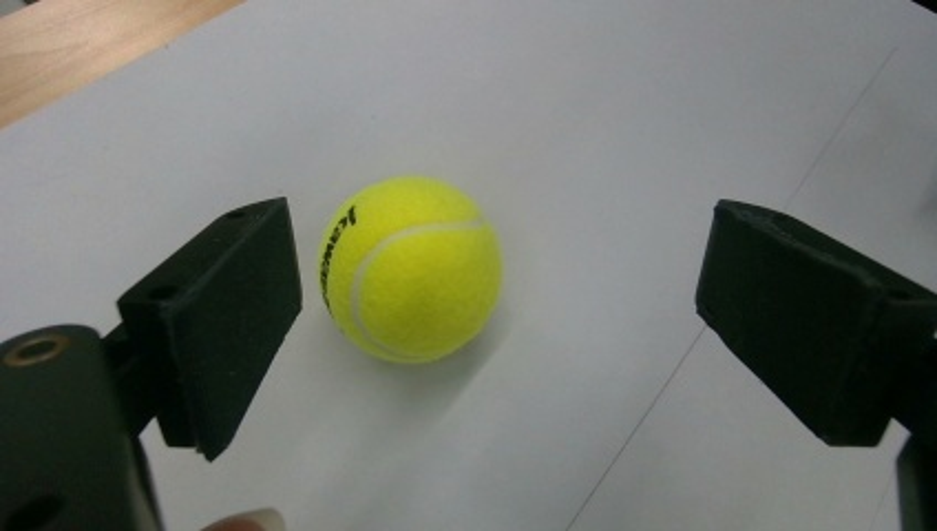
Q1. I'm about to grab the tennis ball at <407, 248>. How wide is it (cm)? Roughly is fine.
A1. About 6 centimeters

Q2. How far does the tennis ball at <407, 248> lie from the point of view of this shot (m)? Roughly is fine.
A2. About 0.15 meters

